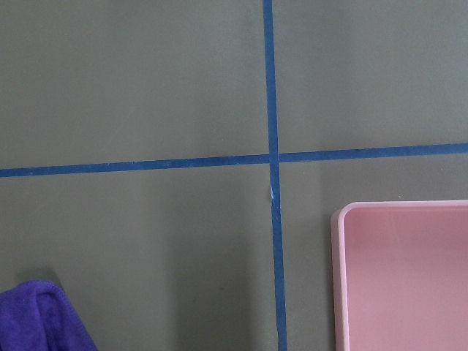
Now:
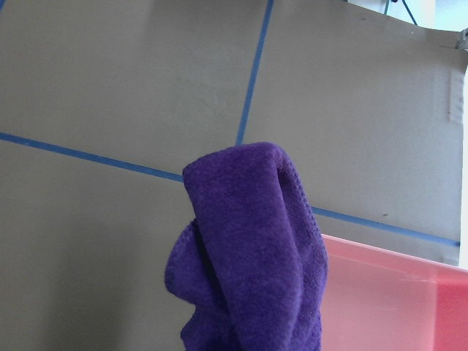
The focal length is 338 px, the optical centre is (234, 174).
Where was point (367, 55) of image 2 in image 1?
out of view
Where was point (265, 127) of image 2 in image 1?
[302, 54]
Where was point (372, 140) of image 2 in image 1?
out of view
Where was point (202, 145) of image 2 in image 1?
[224, 110]
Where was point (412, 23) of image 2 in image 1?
out of view
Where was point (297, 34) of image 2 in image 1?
out of view
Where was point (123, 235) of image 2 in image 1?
[161, 250]
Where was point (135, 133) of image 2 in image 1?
[138, 122]
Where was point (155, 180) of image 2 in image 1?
[178, 173]
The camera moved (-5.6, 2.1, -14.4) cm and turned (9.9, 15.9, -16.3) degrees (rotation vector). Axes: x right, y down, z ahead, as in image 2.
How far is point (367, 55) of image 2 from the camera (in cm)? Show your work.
In image 1: out of view, so can't triangulate
Depth: about 61.3 cm
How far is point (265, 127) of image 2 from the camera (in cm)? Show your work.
In image 1: (302, 54)
Lens distortion: small
With the camera's turn undone = (302, 54) rotated by (-9.9, -15.9, 16.3) degrees = (228, 128)
Shift in x = 228 - 265 = -37 px
Pixels from centre = 228 - 234 = -6 px
Depth = (focal length * move right - pixels from centre * move ahead) / shift = (338 * (-5.6) - (-6) * (-14.4)) / (-37) = (-1892.8 - 86.4) / (-37) = -1979.2 / (-37) = 53.5 cm
